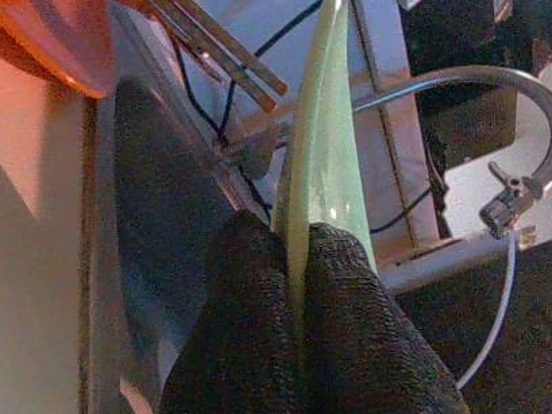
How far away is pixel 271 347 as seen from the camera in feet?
0.20

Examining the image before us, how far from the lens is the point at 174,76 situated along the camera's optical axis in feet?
1.78

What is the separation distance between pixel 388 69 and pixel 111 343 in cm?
47.5

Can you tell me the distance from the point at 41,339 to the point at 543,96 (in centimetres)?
48.4

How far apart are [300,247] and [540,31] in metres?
0.76

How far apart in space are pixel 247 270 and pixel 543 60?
78.6 cm

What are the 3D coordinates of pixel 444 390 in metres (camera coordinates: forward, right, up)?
(0.064, 0.019, -0.021)

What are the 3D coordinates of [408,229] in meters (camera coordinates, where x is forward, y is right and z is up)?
(0.830, 0.193, -0.035)

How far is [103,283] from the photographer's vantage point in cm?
23.4

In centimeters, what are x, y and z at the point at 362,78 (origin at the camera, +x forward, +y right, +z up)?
(61.6, 9.4, 14.1)

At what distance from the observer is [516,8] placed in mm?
718

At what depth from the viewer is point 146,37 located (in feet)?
1.59

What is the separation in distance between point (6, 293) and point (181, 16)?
0.13 meters

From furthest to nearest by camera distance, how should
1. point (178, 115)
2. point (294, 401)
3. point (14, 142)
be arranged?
point (178, 115) > point (14, 142) > point (294, 401)

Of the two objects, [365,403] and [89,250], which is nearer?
[365,403]

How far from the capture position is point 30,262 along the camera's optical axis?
0.613 feet

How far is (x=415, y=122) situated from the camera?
0.66 m

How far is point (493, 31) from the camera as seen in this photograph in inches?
27.66

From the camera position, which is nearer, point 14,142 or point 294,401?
point 294,401

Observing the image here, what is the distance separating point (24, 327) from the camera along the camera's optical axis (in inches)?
6.70

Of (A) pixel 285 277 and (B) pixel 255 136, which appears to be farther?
(B) pixel 255 136

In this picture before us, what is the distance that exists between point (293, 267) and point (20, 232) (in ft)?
0.47

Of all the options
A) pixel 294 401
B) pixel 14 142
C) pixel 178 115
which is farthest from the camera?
pixel 178 115
